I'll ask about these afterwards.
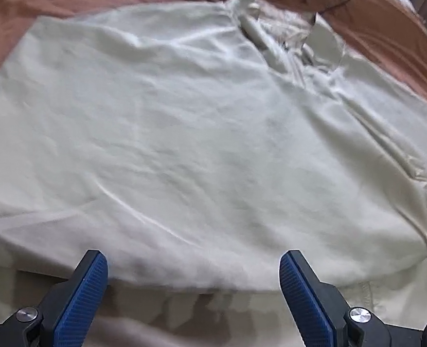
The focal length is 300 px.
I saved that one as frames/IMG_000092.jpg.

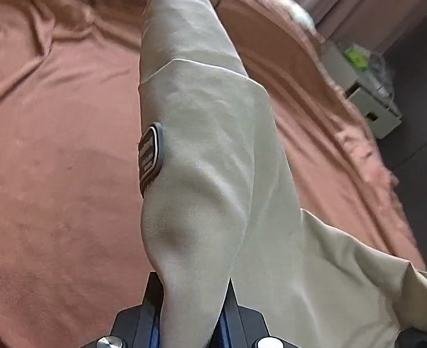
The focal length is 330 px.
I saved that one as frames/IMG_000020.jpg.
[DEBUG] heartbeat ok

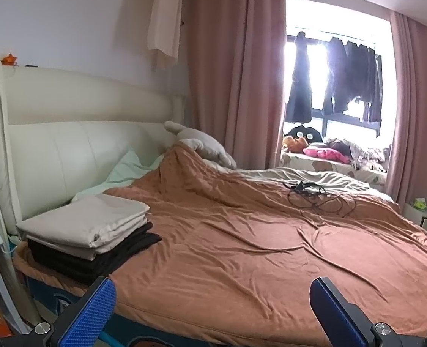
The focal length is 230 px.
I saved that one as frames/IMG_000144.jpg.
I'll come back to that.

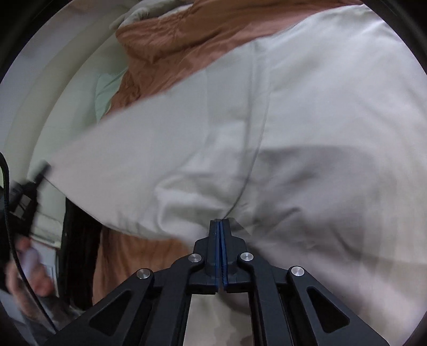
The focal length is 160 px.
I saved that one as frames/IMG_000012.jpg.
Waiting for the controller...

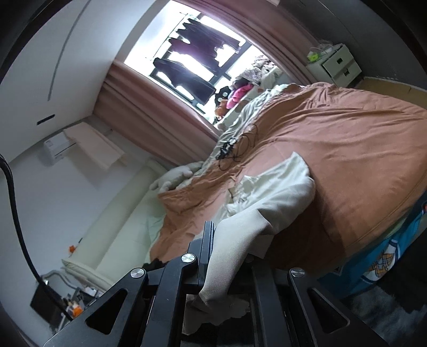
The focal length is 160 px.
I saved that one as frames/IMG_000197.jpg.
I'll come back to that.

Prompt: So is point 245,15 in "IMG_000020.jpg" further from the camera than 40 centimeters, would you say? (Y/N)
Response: Y

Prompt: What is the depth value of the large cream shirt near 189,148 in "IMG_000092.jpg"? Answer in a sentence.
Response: The range from the camera to the large cream shirt near 189,148 in "IMG_000092.jpg" is 23.9 centimeters.

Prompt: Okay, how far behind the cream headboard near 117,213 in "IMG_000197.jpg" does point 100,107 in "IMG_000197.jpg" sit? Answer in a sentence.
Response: The distance from the camera to point 100,107 in "IMG_000197.jpg" exceeds that to the cream headboard near 117,213 in "IMG_000197.jpg" by 35.1 centimeters.

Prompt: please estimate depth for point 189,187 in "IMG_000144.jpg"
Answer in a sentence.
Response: The estimated depth of point 189,187 in "IMG_000144.jpg" from the camera is 125.8 centimeters.

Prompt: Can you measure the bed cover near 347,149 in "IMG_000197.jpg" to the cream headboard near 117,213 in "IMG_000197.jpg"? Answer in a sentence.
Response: The distance of the bed cover near 347,149 in "IMG_000197.jpg" from the cream headboard near 117,213 in "IMG_000197.jpg" is about 185.4 centimeters.

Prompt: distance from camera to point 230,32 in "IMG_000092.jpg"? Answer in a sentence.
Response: The camera sees point 230,32 in "IMG_000092.jpg" at a depth of 35.9 centimeters.

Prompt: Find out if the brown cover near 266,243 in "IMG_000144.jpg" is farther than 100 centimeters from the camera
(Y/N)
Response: N

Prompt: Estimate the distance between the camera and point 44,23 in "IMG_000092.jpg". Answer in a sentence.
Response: By my estimate, point 44,23 in "IMG_000092.jpg" is 29.0 centimeters from the camera.

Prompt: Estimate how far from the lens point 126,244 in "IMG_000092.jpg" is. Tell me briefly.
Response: Measured from the camera, point 126,244 in "IMG_000092.jpg" is 17.4 centimeters away.

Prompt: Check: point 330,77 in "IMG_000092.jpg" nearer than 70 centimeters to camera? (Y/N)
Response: Y

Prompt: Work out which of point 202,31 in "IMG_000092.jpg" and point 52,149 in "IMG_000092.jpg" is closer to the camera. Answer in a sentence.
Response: Out of point 202,31 in "IMG_000092.jpg" and point 52,149 in "IMG_000092.jpg", closest to the camera is point 52,149 in "IMG_000092.jpg".

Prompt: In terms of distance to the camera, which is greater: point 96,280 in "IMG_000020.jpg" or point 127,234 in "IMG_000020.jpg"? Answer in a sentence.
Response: Checking point 96,280 in "IMG_000020.jpg" against point 127,234 in "IMG_000020.jpg", the farther from the camera turns out to be point 127,234 in "IMG_000020.jpg".

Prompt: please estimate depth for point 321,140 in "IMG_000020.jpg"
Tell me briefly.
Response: Point 321,140 in "IMG_000020.jpg" sits 60.7 centimeters from the camera.

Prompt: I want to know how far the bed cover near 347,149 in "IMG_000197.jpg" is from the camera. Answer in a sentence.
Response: The bed cover near 347,149 in "IMG_000197.jpg" is at a depth of 35.5 centimeters.

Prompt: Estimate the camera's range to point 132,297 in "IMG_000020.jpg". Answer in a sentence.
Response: The distance between the camera and point 132,297 in "IMG_000020.jpg" comes out to 24.9 centimeters.

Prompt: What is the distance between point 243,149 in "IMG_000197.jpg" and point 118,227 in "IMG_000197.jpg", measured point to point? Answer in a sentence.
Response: The straight-line distance between point 243,149 in "IMG_000197.jpg" and point 118,227 in "IMG_000197.jpg" is 136.5 centimeters.

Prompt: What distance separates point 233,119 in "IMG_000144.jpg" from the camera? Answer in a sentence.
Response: The distance between the lens and point 233,119 in "IMG_000144.jpg" is 206.4 centimeters.

